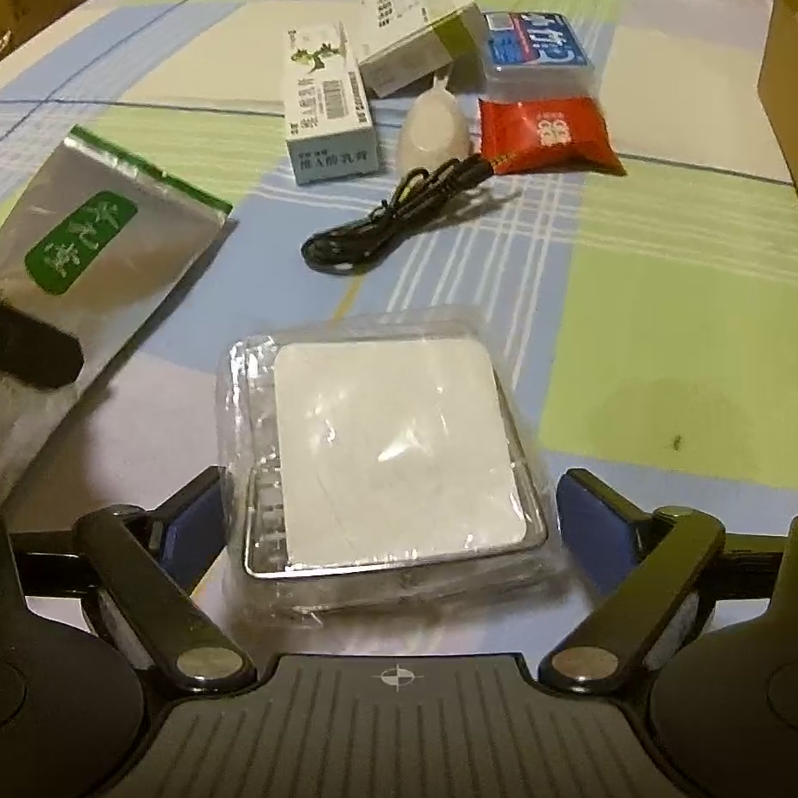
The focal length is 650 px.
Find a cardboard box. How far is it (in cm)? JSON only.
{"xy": [329, 125], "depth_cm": 26.9}
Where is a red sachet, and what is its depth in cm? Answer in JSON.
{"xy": [543, 133], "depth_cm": 27.0}
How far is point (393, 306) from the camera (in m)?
0.224
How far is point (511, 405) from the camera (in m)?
0.139
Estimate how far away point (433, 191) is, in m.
0.248
